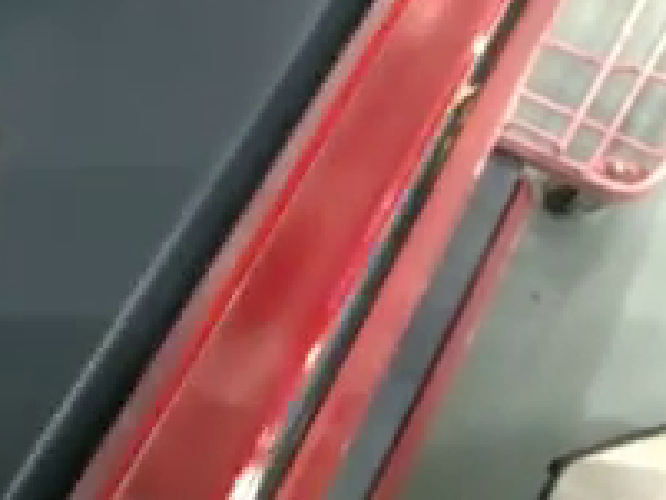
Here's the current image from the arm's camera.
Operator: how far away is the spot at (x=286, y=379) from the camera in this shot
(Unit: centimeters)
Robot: 22.6 cm
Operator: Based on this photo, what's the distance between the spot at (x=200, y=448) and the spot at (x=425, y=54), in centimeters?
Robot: 10.5 cm
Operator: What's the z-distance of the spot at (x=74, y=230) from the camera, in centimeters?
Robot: 21.4 cm
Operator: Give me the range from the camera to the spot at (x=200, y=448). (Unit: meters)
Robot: 0.207 m
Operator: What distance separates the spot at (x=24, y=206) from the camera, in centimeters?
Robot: 21.6 cm
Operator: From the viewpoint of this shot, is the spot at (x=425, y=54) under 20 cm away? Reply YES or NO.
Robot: NO
